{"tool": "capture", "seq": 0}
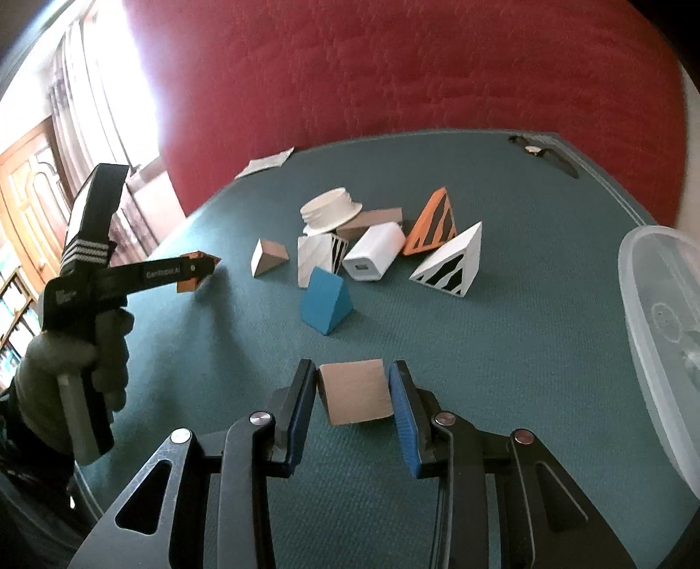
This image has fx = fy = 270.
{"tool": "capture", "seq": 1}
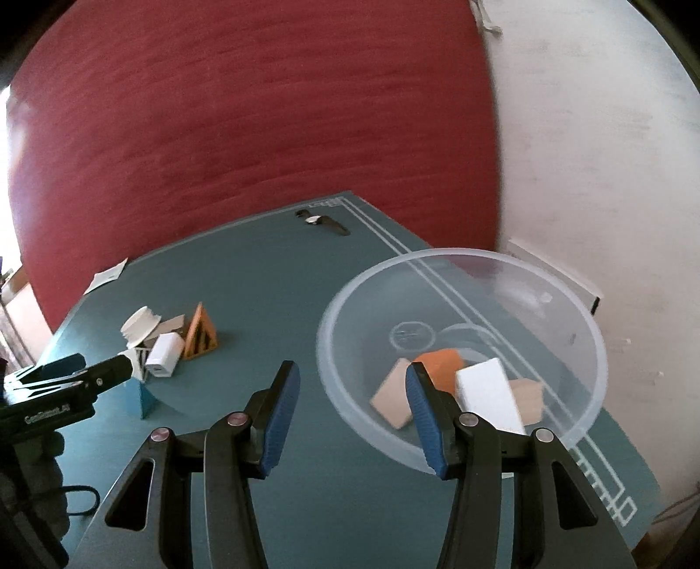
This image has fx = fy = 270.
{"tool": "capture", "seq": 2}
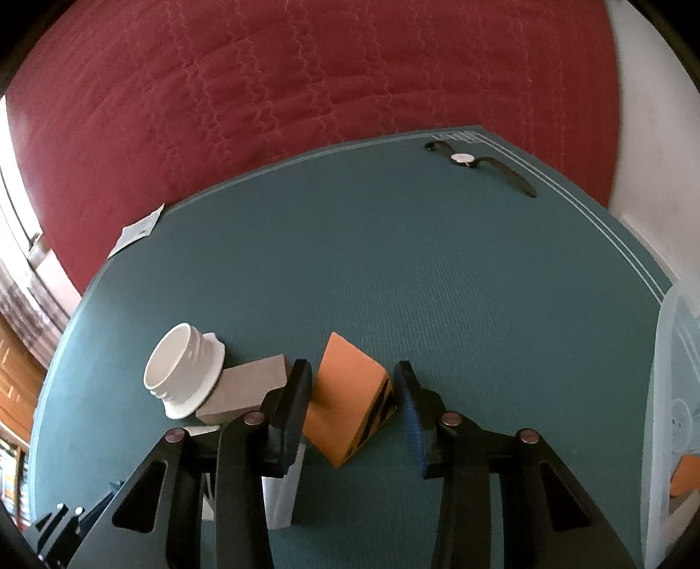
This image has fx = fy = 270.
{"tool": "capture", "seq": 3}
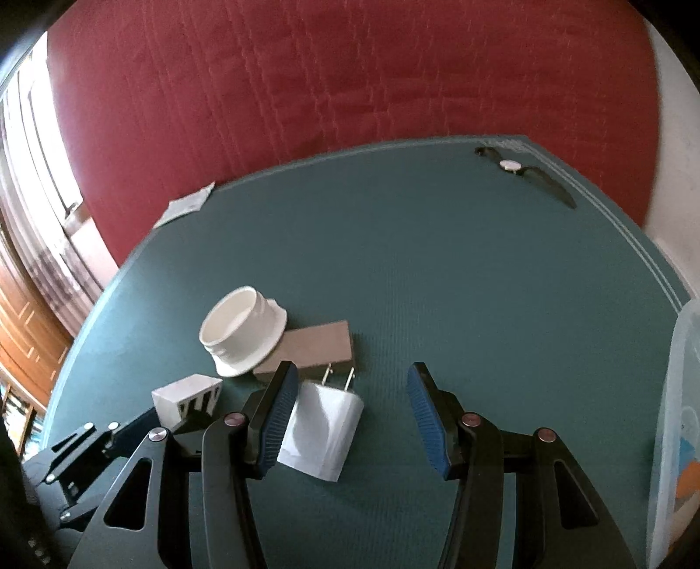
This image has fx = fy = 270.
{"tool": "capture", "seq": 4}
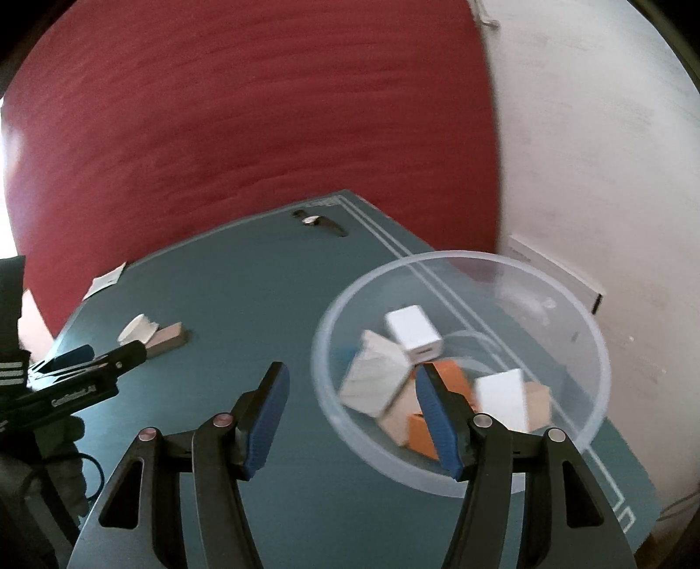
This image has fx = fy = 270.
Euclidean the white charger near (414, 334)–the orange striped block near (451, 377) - 48 mm
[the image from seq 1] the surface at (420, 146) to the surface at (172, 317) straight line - 686 mm
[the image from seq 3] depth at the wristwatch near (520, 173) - 260 mm
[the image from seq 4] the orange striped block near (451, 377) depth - 157 mm
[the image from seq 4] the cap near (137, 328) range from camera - 245 mm
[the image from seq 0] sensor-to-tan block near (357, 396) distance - 111 mm
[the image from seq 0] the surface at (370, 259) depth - 179 mm
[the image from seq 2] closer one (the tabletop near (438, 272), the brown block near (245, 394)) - The brown block
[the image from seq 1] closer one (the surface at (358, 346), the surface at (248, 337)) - The surface at (358, 346)
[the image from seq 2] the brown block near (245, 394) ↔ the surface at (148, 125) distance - 529 mm
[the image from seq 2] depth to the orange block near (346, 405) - 103 mm
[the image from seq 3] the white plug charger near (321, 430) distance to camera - 106 mm
